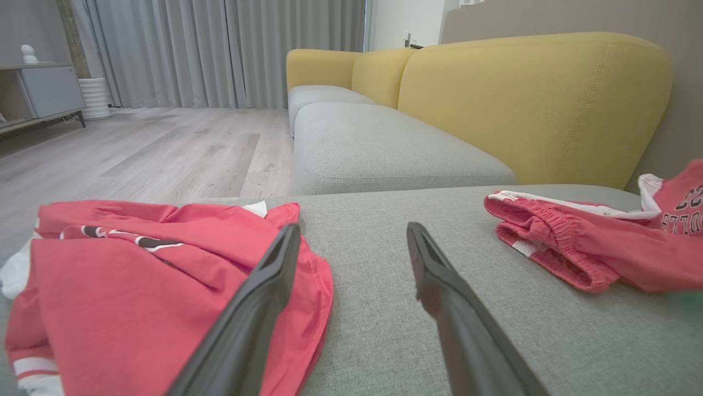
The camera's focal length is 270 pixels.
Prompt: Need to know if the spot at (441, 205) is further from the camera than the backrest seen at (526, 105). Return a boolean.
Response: False

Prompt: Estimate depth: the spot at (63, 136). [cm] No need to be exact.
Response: 185

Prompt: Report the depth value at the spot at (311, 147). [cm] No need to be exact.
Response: 73

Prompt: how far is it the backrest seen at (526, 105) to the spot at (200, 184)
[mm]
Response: 1335

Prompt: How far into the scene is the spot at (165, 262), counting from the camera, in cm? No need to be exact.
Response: 17

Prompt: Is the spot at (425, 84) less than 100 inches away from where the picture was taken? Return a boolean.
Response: True

